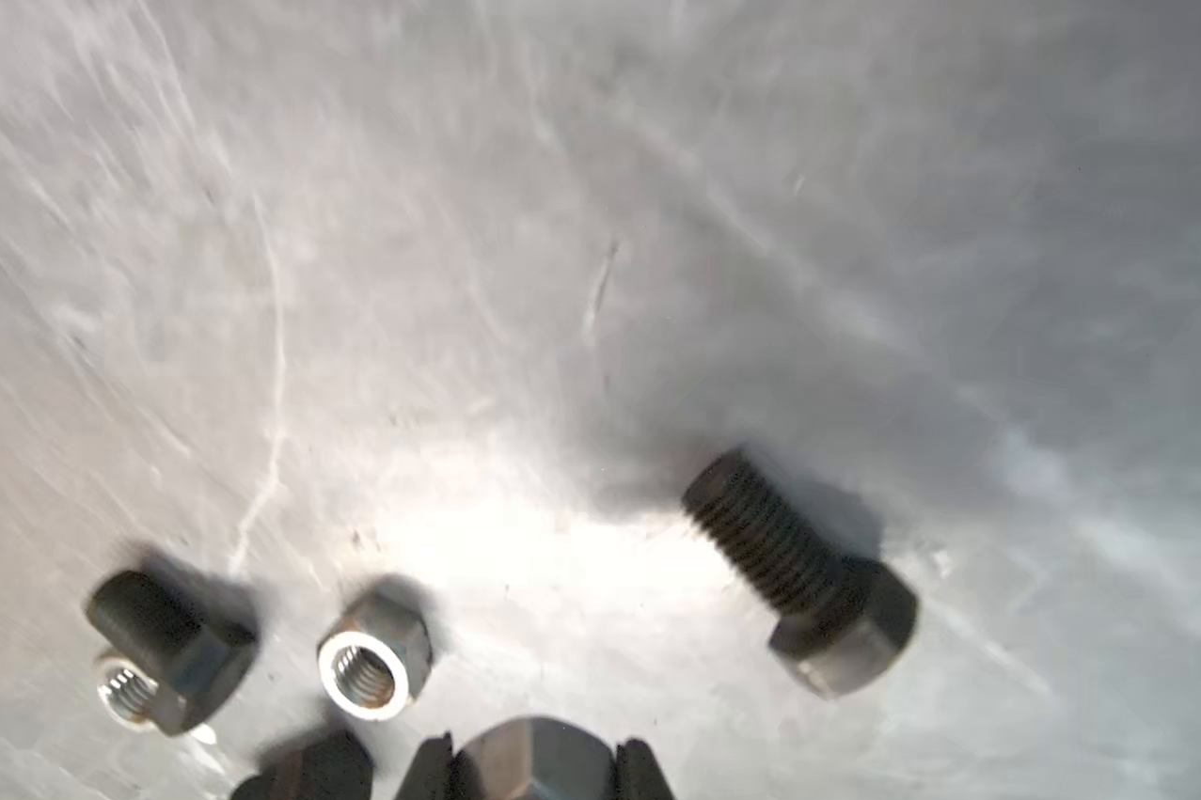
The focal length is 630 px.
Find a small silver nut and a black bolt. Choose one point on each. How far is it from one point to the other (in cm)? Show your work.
Small silver nut: at (377, 646), depth: about 14.4 cm
Black bolt: at (841, 603), depth: about 10.8 cm
Gap in the image plane: about 9.0 cm
Depth gap = 14.4 - 10.8 = 3.6 cm
Straight-line distance = sqrt(gap in the image plane^2 + depth gap^2) = sqrt(9.0^2 + 3.6^2) = 9.7 cm
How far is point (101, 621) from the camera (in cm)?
16.0
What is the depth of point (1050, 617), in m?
0.12
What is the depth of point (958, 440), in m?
0.11
